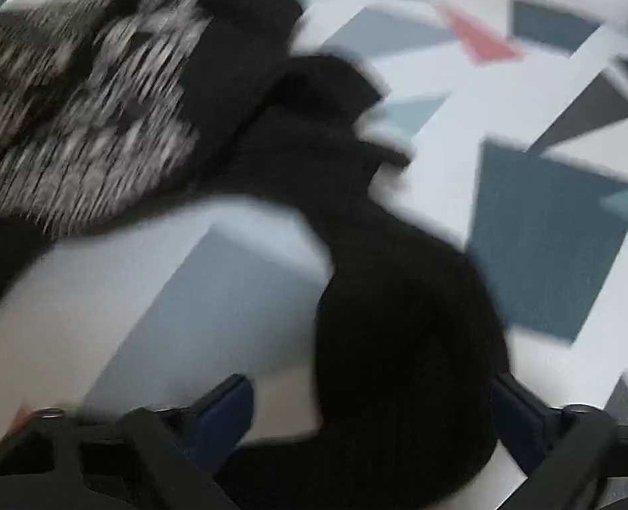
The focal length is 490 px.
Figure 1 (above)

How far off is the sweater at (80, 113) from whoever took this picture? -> It's about 28.8 centimeters away.
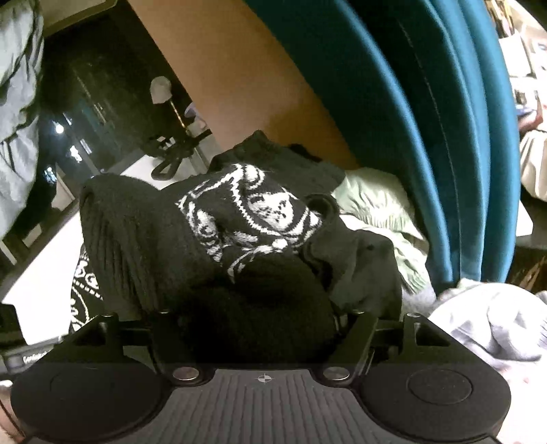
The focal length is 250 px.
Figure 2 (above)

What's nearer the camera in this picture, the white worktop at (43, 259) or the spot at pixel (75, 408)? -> Pretty sure it's the spot at pixel (75, 408).
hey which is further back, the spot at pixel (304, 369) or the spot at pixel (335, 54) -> The more distant is the spot at pixel (335, 54).
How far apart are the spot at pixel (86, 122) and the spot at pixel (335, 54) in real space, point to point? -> Around 194.8 centimeters, point to point.
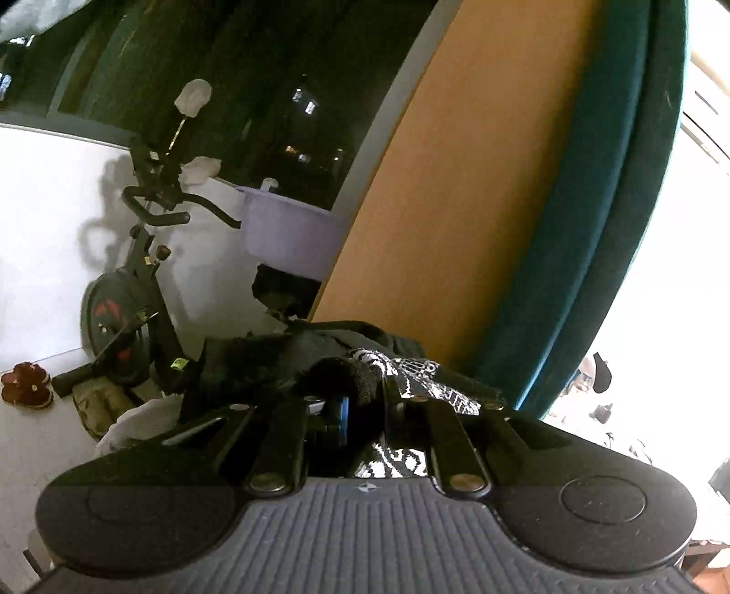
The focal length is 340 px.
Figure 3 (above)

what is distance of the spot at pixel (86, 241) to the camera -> About 110.8 centimeters.
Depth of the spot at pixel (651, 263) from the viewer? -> Close to 92.9 centimeters.
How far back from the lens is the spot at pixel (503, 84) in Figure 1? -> It's about 35.5 centimeters away.
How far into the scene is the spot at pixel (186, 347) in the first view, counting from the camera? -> Somewhere near 23.3 centimeters.
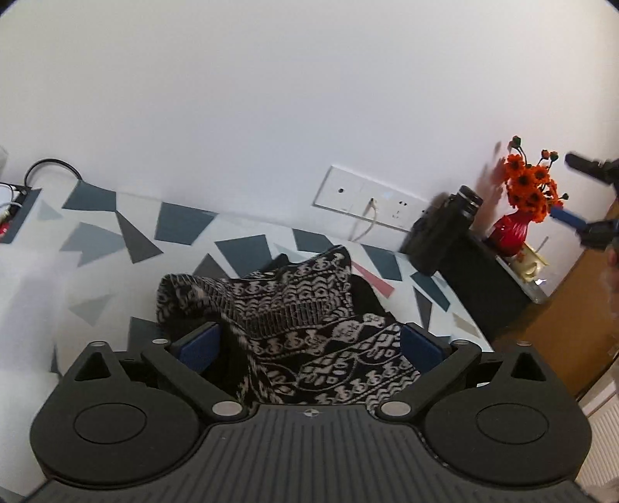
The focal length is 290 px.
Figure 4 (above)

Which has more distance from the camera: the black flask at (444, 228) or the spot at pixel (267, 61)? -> The black flask at (444, 228) is the farther one.
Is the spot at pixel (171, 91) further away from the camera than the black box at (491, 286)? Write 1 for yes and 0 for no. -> 0
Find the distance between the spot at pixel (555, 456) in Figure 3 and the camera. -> About 6.3 centimeters.
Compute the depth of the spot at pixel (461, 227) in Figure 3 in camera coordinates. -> Roughly 50.5 centimeters.
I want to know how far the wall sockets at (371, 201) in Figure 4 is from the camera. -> Approximately 63.3 centimeters.
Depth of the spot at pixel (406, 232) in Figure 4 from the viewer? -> The depth is 72.8 centimeters.
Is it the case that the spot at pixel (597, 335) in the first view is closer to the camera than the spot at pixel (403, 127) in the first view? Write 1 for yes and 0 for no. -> 1
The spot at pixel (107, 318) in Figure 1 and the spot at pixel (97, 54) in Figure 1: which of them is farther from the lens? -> The spot at pixel (97, 54) in Figure 1 is more distant.
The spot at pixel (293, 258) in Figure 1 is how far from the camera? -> Maybe 26.0 centimeters.
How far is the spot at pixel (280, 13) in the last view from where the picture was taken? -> Roughly 33.9 centimeters from the viewpoint.
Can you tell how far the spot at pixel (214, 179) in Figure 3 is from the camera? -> 143.1 centimeters, roughly.
